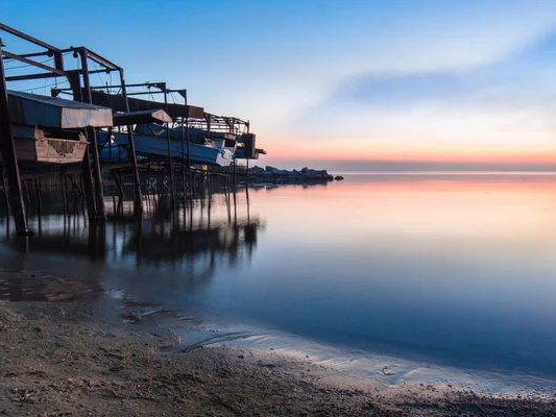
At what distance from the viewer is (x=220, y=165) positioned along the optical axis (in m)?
25.4

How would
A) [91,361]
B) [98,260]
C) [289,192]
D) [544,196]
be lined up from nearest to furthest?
1. [91,361]
2. [98,260]
3. [544,196]
4. [289,192]

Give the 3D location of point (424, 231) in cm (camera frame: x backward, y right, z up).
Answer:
(-1475, 475, -76)

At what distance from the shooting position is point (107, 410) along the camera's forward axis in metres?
2.69

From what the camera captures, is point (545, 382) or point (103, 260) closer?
point (545, 382)

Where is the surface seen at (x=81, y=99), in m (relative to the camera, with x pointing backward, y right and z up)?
(-13.86, -6.05, 3.36)

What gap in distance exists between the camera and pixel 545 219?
18460 millimetres

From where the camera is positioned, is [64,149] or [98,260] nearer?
[98,260]

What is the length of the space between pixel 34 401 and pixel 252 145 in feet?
93.4

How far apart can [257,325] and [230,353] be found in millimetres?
1296

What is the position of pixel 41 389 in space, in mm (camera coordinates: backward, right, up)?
(-2846, -1500, -1146)

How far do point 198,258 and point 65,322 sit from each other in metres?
5.16

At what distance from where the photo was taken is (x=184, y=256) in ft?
32.4

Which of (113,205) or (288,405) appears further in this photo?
(113,205)

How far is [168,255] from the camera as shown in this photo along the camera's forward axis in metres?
9.90

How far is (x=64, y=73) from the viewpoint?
42.4 ft

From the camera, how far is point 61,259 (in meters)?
8.88

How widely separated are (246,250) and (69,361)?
7659mm

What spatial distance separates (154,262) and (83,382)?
6189 mm

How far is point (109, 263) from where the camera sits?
8.78m

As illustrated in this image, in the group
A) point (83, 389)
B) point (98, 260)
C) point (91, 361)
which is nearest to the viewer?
point (83, 389)

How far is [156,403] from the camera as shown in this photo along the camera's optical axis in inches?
114

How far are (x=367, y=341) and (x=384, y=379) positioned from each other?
1.13 m
